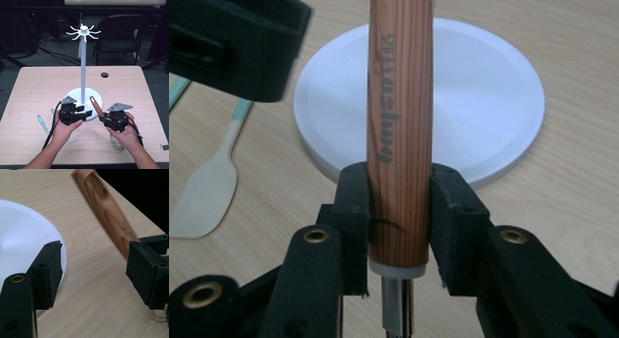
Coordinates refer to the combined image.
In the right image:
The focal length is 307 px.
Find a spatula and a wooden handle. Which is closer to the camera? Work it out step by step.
Spatula: pixel (207, 190), depth ≈ 23.1 cm
Wooden handle: pixel (399, 118), depth ≈ 8.2 cm
Comparison: 8.2 < 23.1
Closer: wooden handle
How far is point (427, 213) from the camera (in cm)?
8.7
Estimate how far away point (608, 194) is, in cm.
20.6
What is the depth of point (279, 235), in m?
0.207
